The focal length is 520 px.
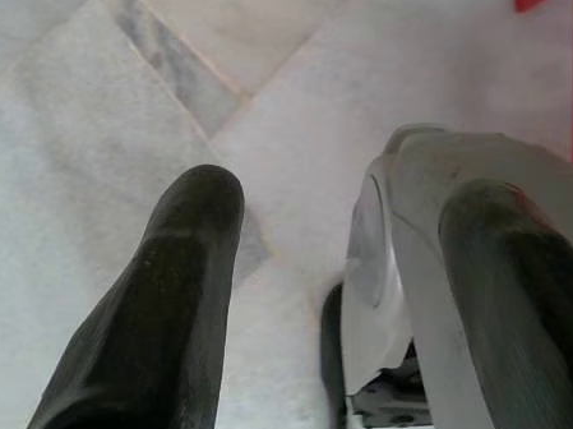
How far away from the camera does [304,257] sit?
1.808 ft

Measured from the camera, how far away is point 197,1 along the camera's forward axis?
563 millimetres

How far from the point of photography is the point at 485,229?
0.269 ft

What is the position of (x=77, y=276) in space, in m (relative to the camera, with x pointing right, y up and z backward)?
(-0.217, -0.063, -0.553)

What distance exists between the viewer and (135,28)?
562 mm

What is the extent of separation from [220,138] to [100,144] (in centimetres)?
12.8

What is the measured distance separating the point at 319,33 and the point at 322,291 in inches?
11.00

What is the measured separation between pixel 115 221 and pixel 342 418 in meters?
0.309

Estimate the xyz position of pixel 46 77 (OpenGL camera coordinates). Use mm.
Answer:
(-259, 149, -561)

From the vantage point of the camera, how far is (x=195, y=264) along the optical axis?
0.069m

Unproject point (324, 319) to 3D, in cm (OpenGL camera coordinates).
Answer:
(3.9, -10.7, -54.4)

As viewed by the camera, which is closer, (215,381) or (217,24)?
(215,381)

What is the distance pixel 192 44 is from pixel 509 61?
0.352 meters

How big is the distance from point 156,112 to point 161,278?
522 mm

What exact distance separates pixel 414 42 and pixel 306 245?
25.3 centimetres

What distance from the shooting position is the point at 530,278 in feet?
0.228

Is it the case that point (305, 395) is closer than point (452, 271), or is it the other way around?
point (452, 271)

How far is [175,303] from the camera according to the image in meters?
0.063

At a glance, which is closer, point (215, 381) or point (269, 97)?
point (215, 381)

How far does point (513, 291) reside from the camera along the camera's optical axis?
7.1 centimetres

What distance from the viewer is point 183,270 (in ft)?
0.222
